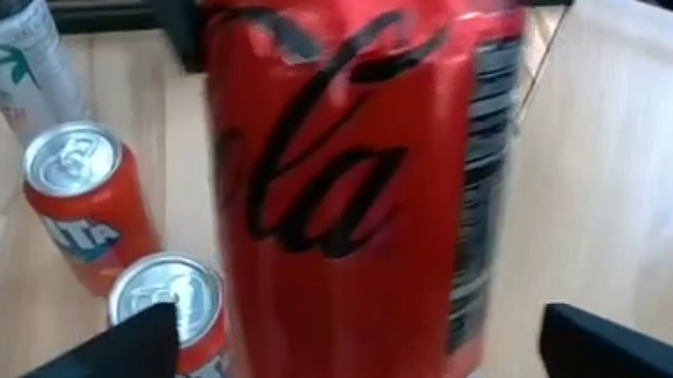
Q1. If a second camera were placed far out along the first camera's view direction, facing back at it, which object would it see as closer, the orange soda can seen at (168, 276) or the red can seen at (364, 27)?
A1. The orange soda can

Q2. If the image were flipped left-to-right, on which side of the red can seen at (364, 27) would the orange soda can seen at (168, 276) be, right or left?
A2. Right

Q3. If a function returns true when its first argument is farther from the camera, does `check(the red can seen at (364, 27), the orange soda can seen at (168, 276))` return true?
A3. No

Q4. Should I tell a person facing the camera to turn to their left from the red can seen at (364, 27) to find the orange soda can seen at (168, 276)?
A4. No

